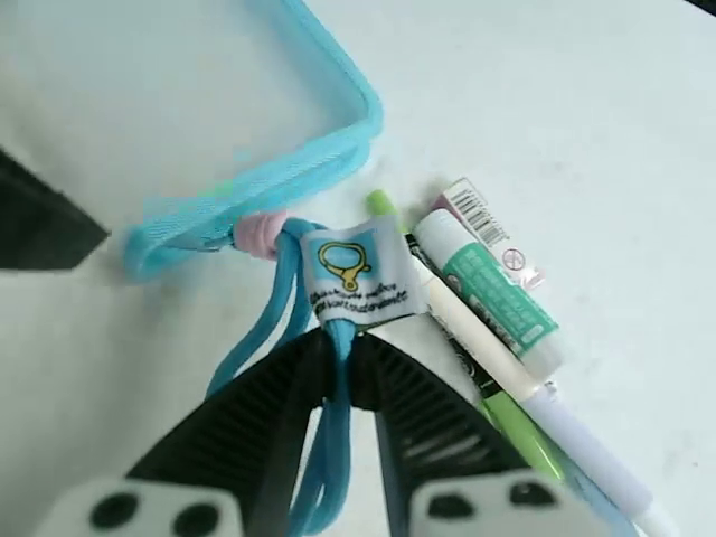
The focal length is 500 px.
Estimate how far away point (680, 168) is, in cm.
27.6
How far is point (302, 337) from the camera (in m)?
0.130
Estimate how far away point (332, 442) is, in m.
0.136
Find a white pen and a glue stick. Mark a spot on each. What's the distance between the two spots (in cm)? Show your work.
White pen: at (550, 414), depth ~ 19.2 cm
Glue stick: at (468, 267), depth ~ 20.5 cm
Offset across the image ~ 6.3 cm
Depth offset = 20.5 - 19.2 = 1.3 cm
Straight-line distance = sqrt(offset across the image**2 + depth offset**2) = sqrt(6.3**2 + 1.3**2) = 6.4 cm
